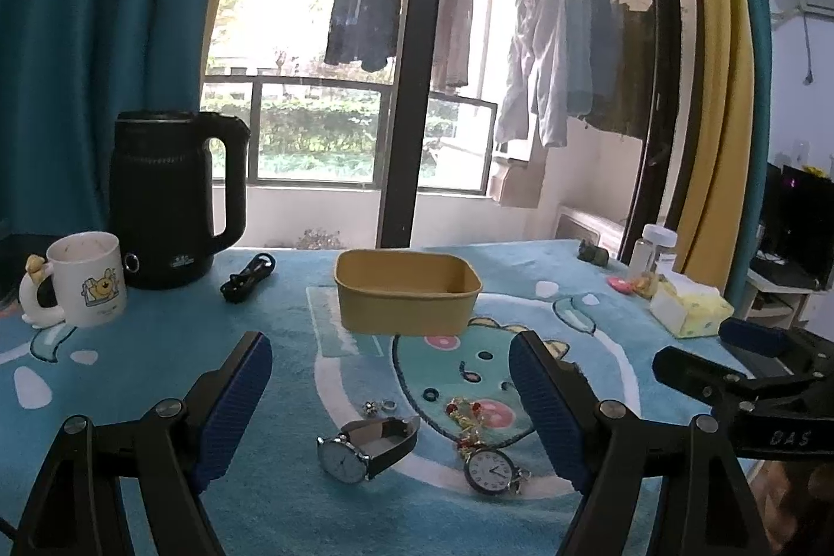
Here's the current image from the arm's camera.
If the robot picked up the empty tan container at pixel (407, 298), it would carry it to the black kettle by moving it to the left in the frame.
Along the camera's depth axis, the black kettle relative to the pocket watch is farther.
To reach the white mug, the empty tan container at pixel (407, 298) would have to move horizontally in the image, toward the left.
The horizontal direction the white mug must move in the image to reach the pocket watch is right.
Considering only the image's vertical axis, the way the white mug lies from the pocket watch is up.
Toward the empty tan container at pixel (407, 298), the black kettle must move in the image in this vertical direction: down.
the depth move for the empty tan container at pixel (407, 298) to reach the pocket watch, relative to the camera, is closer
